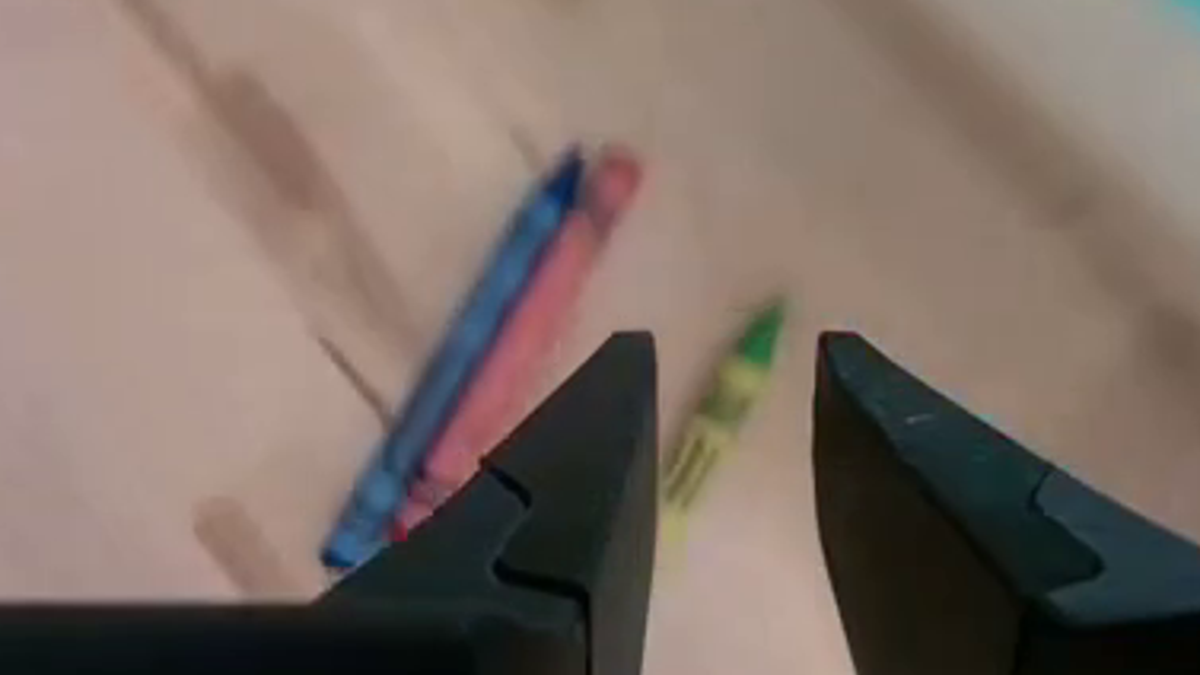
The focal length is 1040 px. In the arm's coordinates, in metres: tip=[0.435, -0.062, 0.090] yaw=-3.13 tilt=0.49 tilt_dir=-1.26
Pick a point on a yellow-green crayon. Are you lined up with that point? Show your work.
Yellow-green crayon: at (720, 405)
Going straight down, the gripper lands at: (786, 364)
Offset right in the picture ≈ -0.013 m
Offset up in the picture ≈ -0.008 m
Picture right, in the arm's axes = (cos(yaw), sin(yaw)) = (cos(-3.13), sin(-3.13)) = (-1.000, -0.012)
Picture up, in the arm's axes = (-sin(yaw), cos(yaw)) = (0.012, -1.000)
Move = offset right × picture right + offset up × picture up = -0.013 × (-1.000, -0.012) + (-0.008) × (0.012, -1.000) = (0.013, 0.008) m
Goal = tip + move = (0.435, -0.062) + (0.013, 0.008) = (0.448, -0.054) m
Length of the move = √(0.013² + 0.008²) = 0.015 m
Lined up (within 0.02 m)? 0.015 < 0.02, so yes
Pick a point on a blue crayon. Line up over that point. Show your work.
Blue crayon: at (466, 351)
Going straight down, the gripper lands at: (786, 364)
Offset right in the picture ≈ -0.060 m
Offset up in the picture ≈ 0.003 m
Picture right, in the arm's axes = (cos(yaw), sin(yaw)) = (cos(-3.13), sin(-3.13)) = (-1.000, -0.012)
Picture up, in the arm's axes = (-sin(yaw), cos(yaw)) = (0.012, -1.000)
Move = offset right × picture right + offset up × picture up = -0.060 × (-1.000, -0.012) + 0.003 × (0.012, -1.000) = (0.060, -0.002) m
Goal = tip + move = (0.435, -0.062) + (0.060, -0.002) = (0.495, -0.064) m
Length of the move = √(0.060² + (-0.002)²) = 0.060 m
Lined up before moving (within 0.02 m)? 0.060 ≥ 0.02, so no
